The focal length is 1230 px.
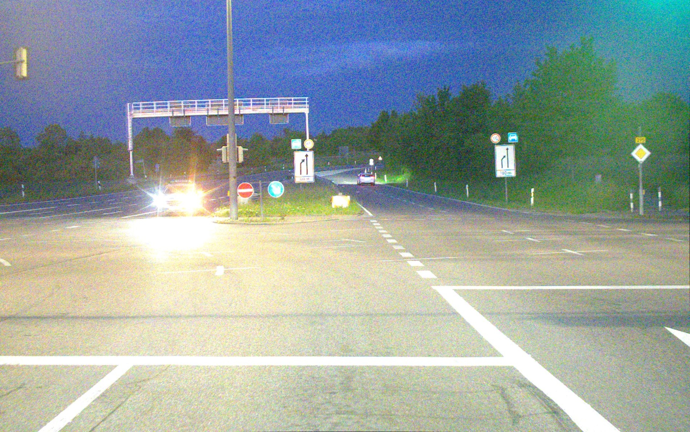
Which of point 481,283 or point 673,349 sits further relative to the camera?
point 481,283

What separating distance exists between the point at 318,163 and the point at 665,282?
60.0m

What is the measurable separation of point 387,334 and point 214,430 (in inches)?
204

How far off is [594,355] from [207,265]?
1302 cm

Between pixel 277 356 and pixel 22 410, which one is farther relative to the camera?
pixel 277 356

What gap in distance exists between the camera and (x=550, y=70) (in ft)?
254

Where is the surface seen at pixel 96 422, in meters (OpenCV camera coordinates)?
(-1.62, 1.38, 8.14)

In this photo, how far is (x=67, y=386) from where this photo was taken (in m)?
9.45

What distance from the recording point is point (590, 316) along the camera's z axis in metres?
14.5

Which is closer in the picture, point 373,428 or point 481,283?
point 373,428

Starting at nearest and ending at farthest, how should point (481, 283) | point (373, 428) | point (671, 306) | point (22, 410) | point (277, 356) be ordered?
1. point (373, 428)
2. point (22, 410)
3. point (277, 356)
4. point (671, 306)
5. point (481, 283)

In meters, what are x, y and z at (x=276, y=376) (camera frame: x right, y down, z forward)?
(-0.53, 1.31, 9.88)

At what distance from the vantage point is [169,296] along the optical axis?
16.9m

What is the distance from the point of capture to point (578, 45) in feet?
248

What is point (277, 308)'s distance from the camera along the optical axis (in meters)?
15.5

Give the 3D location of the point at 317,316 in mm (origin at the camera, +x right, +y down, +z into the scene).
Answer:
(-300, 1217, 14404)

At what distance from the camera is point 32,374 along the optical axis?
33.0 ft

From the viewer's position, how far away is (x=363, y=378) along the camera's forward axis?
9.80 meters

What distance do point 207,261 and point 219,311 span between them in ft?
32.0

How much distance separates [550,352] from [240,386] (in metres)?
3.32

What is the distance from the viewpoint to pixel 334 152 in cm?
7861

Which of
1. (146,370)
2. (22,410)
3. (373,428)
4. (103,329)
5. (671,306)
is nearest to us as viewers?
(373,428)

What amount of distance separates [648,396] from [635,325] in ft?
15.2
